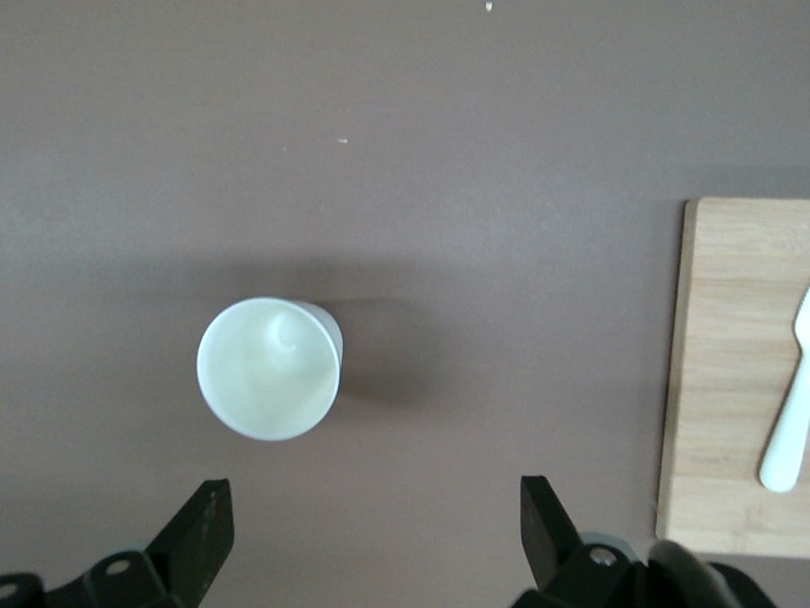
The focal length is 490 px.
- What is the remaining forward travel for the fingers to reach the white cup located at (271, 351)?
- Approximately 172 mm.
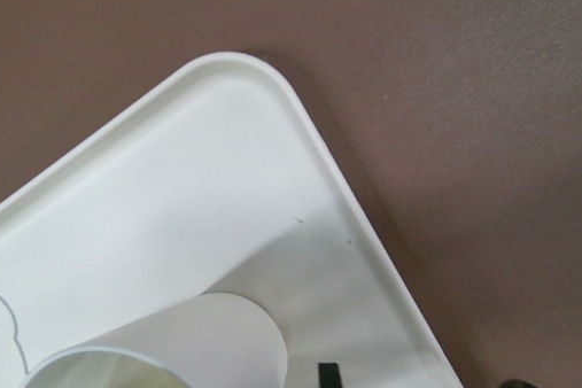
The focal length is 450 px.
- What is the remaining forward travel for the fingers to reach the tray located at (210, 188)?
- Approximately 38 mm.
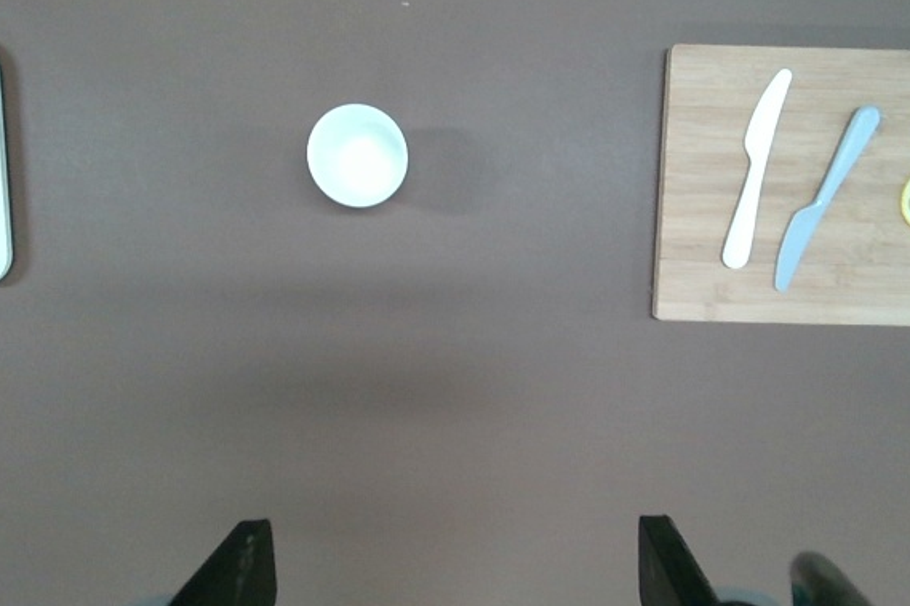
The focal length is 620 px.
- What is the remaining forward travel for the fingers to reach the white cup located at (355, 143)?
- Approximately 383 mm.
